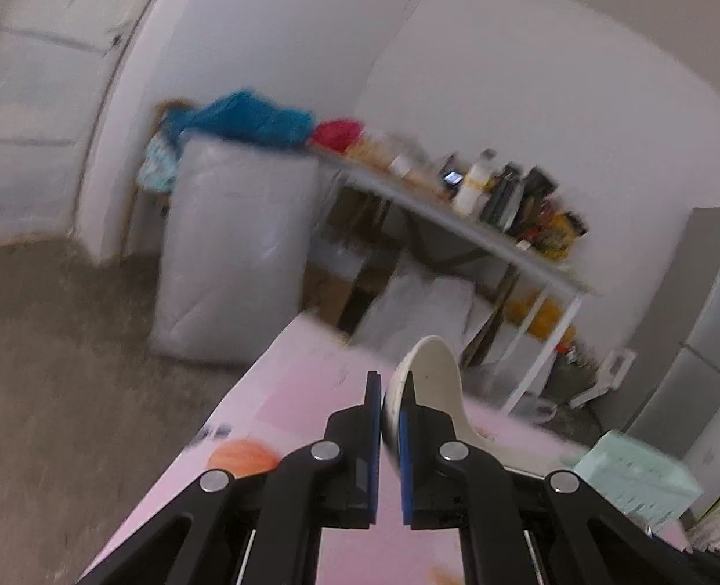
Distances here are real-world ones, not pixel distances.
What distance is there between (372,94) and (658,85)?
2191 mm

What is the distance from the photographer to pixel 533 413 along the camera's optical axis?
1.163m

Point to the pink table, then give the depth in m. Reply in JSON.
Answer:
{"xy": [296, 390], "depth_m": 0.359}

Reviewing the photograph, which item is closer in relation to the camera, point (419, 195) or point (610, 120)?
point (419, 195)

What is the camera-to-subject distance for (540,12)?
1.780 m

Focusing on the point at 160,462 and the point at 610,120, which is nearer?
the point at 160,462

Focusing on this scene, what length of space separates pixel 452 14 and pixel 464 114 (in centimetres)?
90.9

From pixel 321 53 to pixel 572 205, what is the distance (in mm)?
1815

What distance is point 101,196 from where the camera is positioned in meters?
1.131

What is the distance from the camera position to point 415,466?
0.246 ft

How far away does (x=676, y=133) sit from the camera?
1568mm

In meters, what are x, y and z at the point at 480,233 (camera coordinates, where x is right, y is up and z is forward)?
(0.351, 0.175, 0.998)

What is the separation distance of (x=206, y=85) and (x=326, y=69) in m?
0.913

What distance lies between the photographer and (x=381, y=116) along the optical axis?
2.320 m

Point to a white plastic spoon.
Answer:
(436, 383)

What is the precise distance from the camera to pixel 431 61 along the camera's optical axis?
2.134 metres

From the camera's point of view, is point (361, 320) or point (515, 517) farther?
point (361, 320)

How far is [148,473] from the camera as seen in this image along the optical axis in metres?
0.609

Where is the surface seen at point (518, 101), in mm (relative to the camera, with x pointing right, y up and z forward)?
(1038, 1290, 1971)
